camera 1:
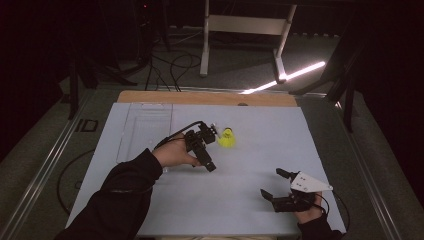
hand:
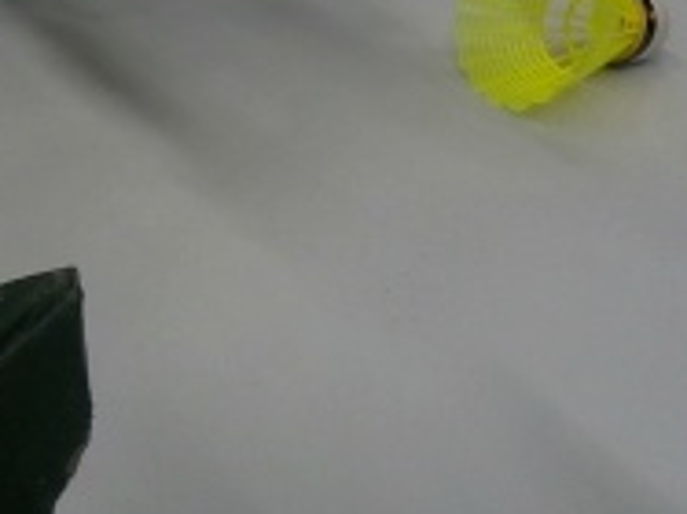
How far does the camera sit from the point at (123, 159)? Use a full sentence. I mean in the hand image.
The z-distance from the camera to the point at (123, 159) is 260 millimeters.
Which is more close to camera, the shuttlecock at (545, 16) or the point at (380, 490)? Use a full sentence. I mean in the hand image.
Of the point at (380, 490) and the shuttlecock at (545, 16), the one nearer the lens is the point at (380, 490).
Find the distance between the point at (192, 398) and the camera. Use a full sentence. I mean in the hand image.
The distance between the lens and the point at (192, 398) is 189 millimeters.
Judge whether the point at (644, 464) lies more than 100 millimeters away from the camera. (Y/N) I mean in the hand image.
Y.
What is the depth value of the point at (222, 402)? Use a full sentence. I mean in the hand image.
The range from the camera to the point at (222, 402) is 188 millimeters.
